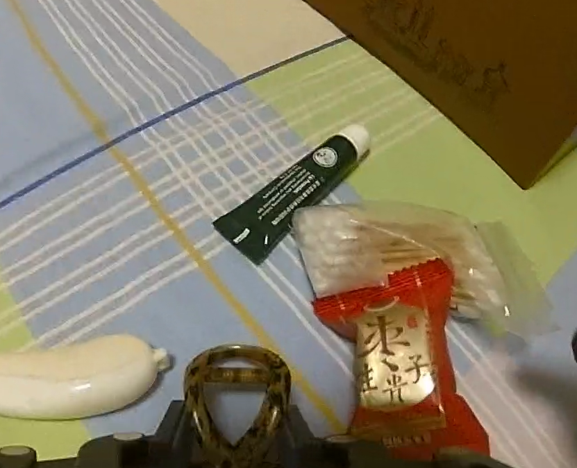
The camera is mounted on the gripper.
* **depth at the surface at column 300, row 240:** 192 mm
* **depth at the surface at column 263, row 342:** 183 mm
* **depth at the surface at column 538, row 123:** 216 mm
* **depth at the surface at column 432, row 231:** 183 mm
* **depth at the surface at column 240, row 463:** 132 mm
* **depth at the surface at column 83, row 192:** 207 mm
